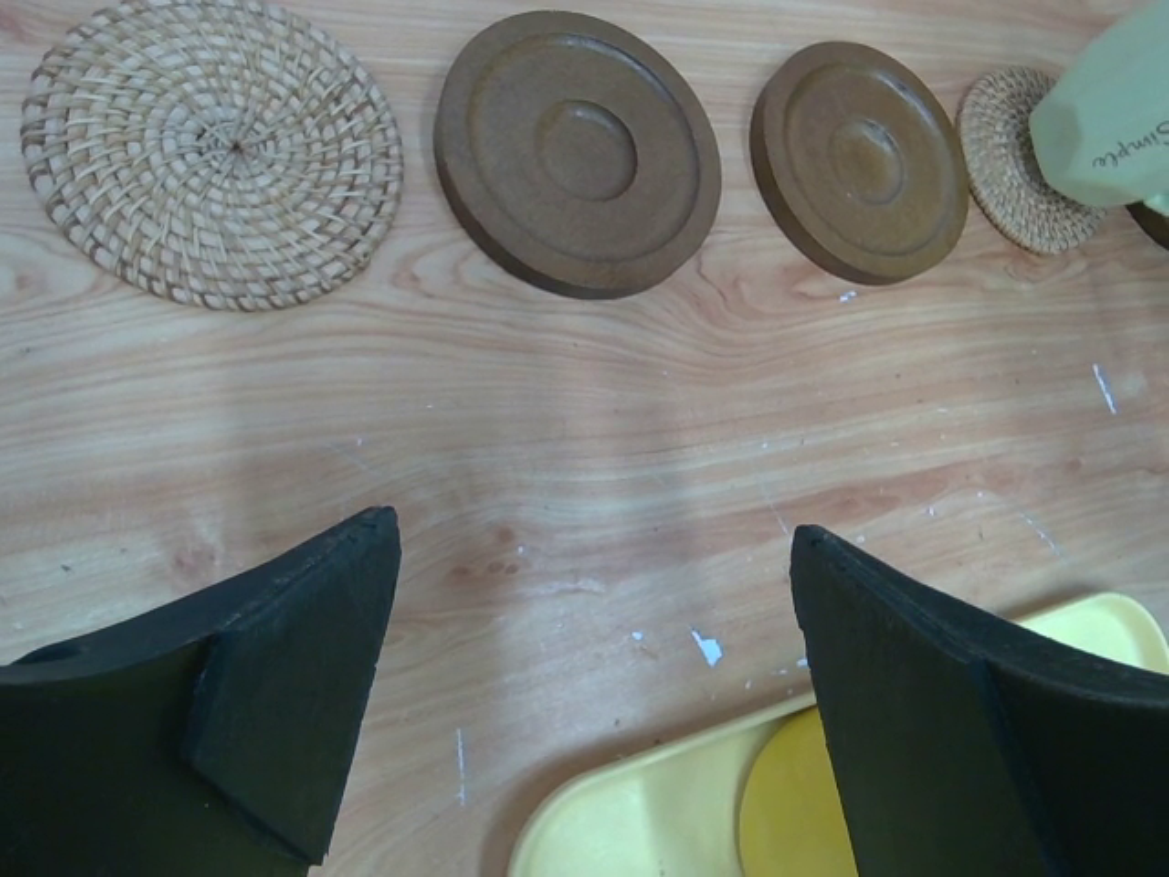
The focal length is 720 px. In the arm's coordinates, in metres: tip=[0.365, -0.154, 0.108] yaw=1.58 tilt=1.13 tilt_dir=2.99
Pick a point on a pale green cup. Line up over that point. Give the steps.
Pale green cup: at (1102, 106)
Where the gripper would land: (501, 561)
Gap right in the image ≈ 0.233 m
Gap up in the image ≈ 0.196 m
Image right, in the arm's axes = (cos(yaw), sin(yaw)) = (cos(1.58), sin(1.58)) = (-0.009, 1.000)
Image up, in the arm's axes = (-sin(yaw), cos(yaw)) = (-1.000, -0.009)
Move = gap right × image right + gap up × image up = 0.233 × (-0.009, 1.000) + 0.196 × (-1.000, -0.009) = (-0.198, 0.231) m
New position = tip + move = (0.365, -0.154) + (-0.198, 0.231) = (0.167, 0.077) m
Length of the move = √((-0.198)² + 0.231²) = 0.304 m
Lined up before moving (within 0.02 m)? 0.304 ≥ 0.02, so no
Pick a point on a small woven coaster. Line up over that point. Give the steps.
Small woven coaster: at (1009, 161)
Where the gripper would land: (501, 561)
Gap right in the image ≈ 0.237 m
Gap up in the image ≈ 0.203 m
Image right, in the arm's axes = (cos(yaw), sin(yaw)) = (cos(1.58), sin(1.58)) = (-0.009, 1.000)
Image up, in the arm's axes = (-sin(yaw), cos(yaw)) = (-1.000, -0.009)
Move = gap right × image right + gap up × image up = 0.237 × (-0.009, 1.000) + 0.203 × (-1.000, -0.009) = (-0.205, 0.235) m
New position = tip + move = (0.365, -0.154) + (-0.205, 0.235) = (0.160, 0.081) m
Length of the move = √((-0.205)² + 0.235²) = 0.312 m
Lined up before moving (within 0.02 m)? 0.312 ≥ 0.02, so no
